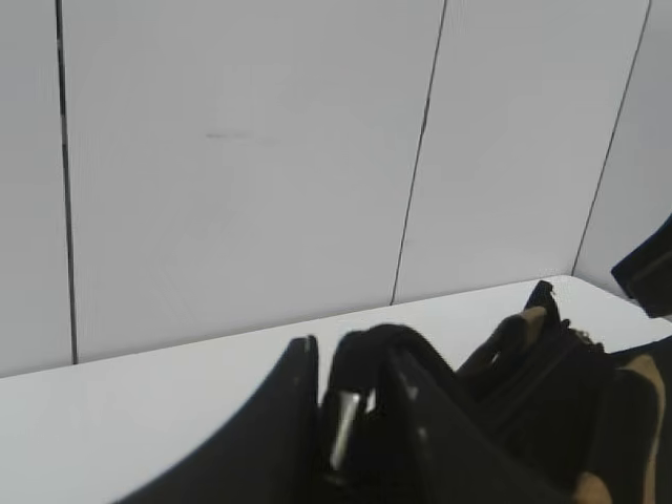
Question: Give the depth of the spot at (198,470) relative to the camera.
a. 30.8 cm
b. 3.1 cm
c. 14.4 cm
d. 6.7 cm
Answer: d

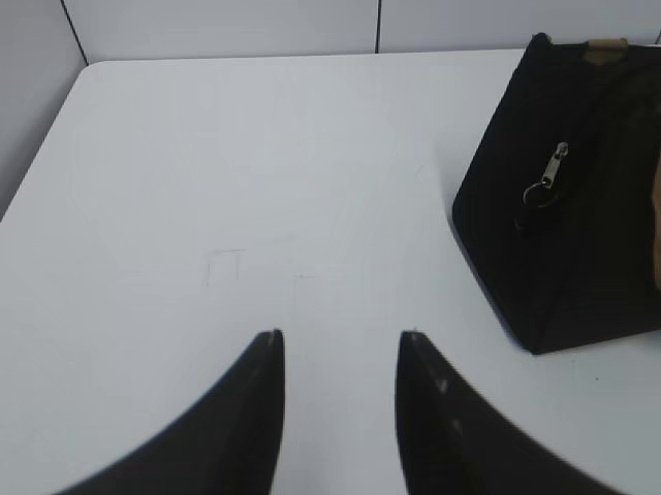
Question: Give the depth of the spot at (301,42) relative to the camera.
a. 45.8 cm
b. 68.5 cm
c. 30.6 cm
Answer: b

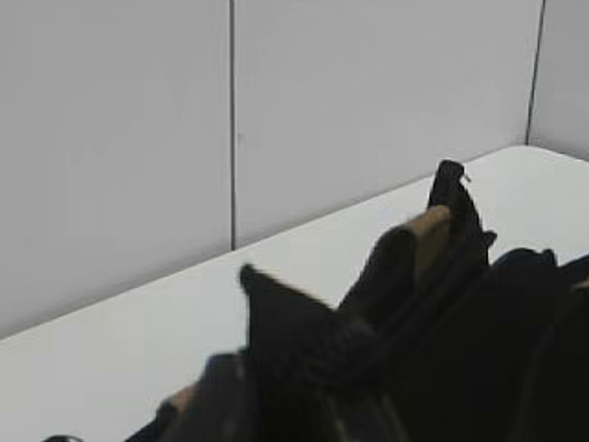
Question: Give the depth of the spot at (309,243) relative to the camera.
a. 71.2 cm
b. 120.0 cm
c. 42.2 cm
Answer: a

